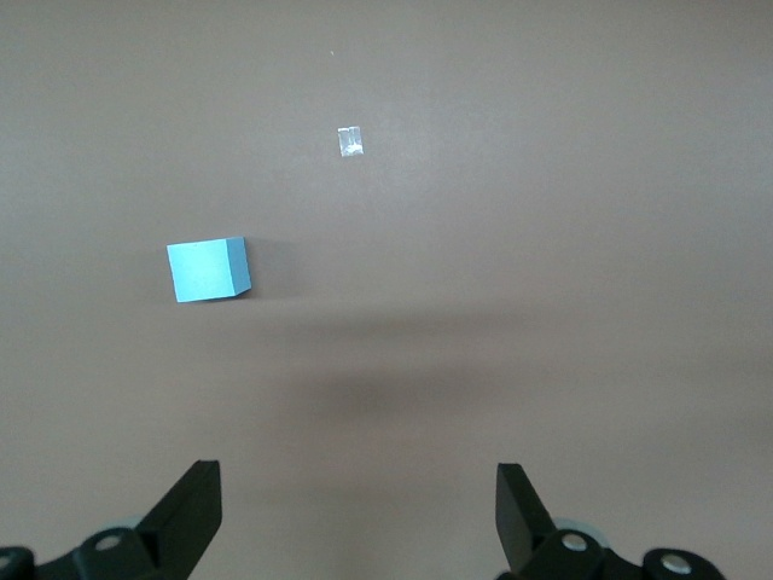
Question: Is the list [the small pale scrap near [350, 139], the blue block near [210, 268]] already sorted by image x from largest to smallest, with x growing rightward?
Answer: yes

Question: After rotating the photo 90 degrees clockwise, is the blue block near [210, 268] lower or higher than the small pale scrap near [350, 139]?
Answer: higher

